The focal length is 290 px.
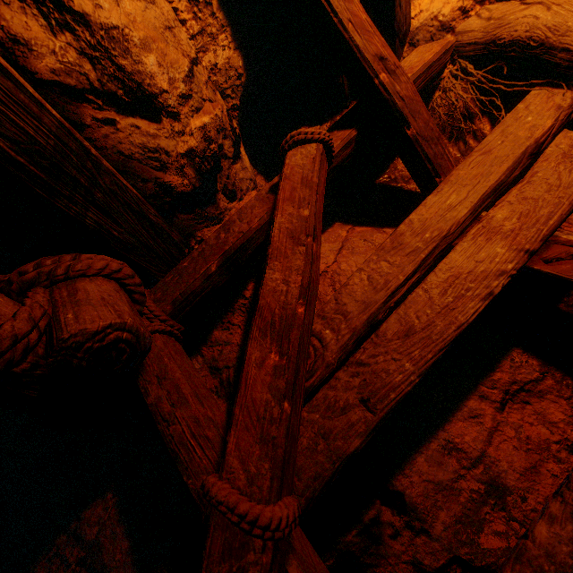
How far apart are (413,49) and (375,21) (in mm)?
291

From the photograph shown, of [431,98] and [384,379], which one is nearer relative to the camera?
[384,379]

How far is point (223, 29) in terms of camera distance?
151 cm

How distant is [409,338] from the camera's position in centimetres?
116

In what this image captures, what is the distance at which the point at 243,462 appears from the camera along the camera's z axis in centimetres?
82

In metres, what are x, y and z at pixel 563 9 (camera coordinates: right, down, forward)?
(1.36, -1.36, 1.41)

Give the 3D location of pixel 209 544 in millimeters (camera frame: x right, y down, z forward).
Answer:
(-202, 674, 748)

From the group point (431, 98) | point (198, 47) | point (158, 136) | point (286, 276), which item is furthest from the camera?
point (431, 98)

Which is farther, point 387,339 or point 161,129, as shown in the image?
point 161,129

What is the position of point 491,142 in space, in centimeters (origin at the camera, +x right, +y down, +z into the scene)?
(106, -74, 148)

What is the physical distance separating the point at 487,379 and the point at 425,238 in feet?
2.37

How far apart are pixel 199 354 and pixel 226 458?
1.01 m

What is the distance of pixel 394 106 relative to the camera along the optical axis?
4.88 feet

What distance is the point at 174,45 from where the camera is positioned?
128 centimetres

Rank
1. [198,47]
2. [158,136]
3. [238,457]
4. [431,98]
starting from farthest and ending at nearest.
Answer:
[431,98] > [198,47] > [158,136] > [238,457]

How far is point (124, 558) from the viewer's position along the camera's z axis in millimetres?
1282

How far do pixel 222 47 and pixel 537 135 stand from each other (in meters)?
1.68

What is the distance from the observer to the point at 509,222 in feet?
4.11

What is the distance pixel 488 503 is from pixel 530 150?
1602mm

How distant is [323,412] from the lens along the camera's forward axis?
3.71ft

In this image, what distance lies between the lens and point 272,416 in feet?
2.79

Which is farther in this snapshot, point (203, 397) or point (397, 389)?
point (203, 397)

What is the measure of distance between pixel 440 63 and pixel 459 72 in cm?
14
